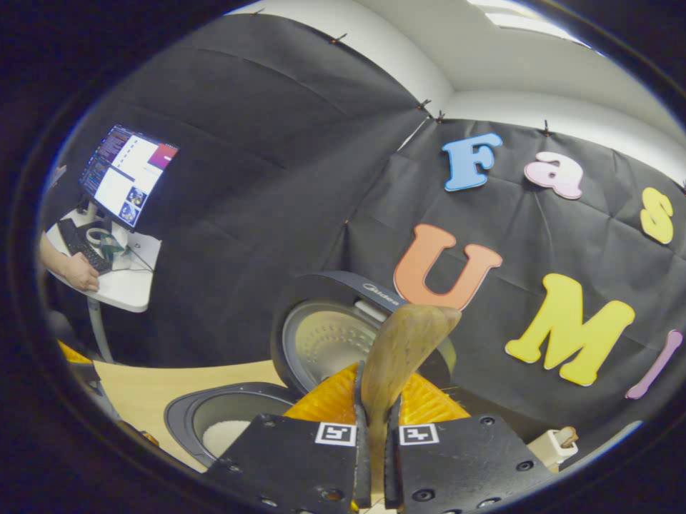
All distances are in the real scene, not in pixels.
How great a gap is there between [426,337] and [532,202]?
815 mm

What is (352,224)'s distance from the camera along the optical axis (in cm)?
100.4

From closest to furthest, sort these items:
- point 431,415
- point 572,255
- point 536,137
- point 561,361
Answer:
point 431,415
point 561,361
point 572,255
point 536,137

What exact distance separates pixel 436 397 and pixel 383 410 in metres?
0.03

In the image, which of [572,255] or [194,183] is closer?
[572,255]

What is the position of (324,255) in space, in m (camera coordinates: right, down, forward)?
(-0.078, -0.011, 1.009)

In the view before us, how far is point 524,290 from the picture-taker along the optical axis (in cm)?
52.6

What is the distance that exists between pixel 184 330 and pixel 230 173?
77.9 centimetres

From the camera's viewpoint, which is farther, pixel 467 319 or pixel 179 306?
pixel 179 306

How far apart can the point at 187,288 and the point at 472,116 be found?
1631 mm

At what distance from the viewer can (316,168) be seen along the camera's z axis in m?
0.89

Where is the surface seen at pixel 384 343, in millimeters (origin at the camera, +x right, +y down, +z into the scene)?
(18, 43, 97)

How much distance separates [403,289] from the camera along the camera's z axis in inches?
30.83

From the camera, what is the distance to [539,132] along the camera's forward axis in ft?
1.97

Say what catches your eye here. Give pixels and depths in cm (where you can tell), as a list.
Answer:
- white container (554, 443)
- spoon (411, 335): 9.3 cm

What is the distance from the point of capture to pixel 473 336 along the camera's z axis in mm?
576

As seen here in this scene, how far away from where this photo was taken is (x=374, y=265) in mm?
890

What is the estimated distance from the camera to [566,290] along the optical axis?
0.43 meters
